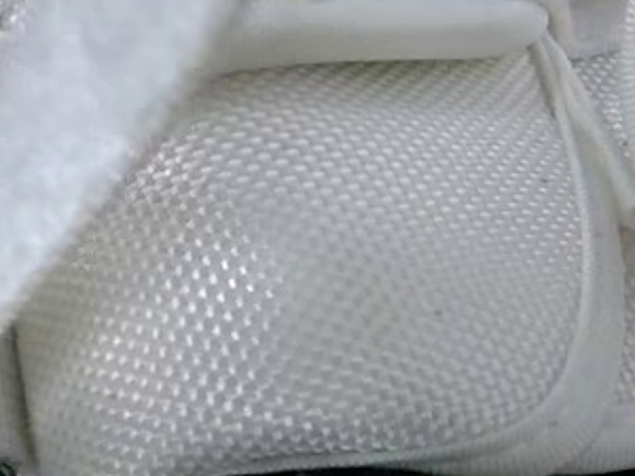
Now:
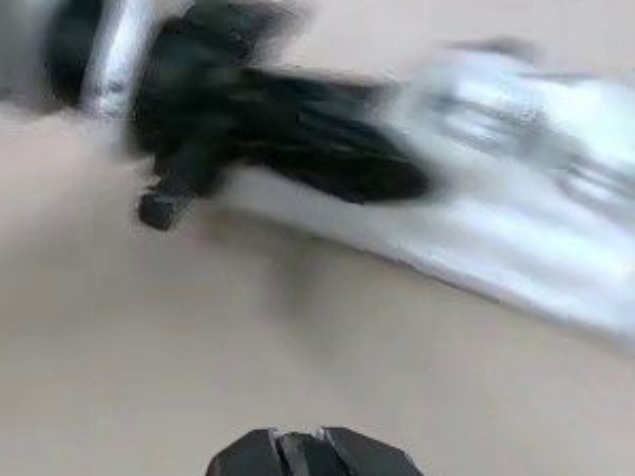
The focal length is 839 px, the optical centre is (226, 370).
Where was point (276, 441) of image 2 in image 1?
on the gripper
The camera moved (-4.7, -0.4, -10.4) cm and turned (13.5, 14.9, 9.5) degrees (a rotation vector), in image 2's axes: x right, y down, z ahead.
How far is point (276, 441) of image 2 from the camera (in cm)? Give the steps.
In image 1: it moves with the camera, so can't triangulate
Depth by eye ≈ 8.2 cm
